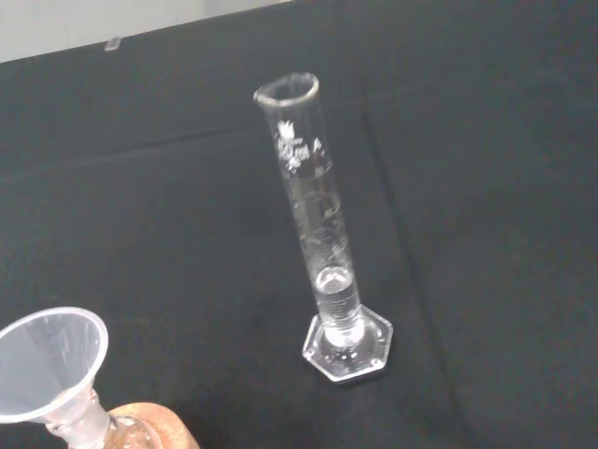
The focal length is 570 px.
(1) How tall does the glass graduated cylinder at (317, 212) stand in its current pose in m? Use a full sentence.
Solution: As it sits, the glass graduated cylinder at (317, 212) is 0.147 m tall.
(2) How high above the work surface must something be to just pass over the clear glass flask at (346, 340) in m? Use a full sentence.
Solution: The top of the clear glass flask at (346, 340) is 0.193 m above the work surface.
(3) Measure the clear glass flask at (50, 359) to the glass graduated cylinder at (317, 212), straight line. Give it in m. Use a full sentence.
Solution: Taking depth into account, the clear glass flask at (50, 359) and the glass graduated cylinder at (317, 212) are 0.151 m apart.
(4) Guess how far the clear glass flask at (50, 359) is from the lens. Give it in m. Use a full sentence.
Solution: Relative to the camera, the clear glass flask at (50, 359) sits at a depth of 0.283 m.
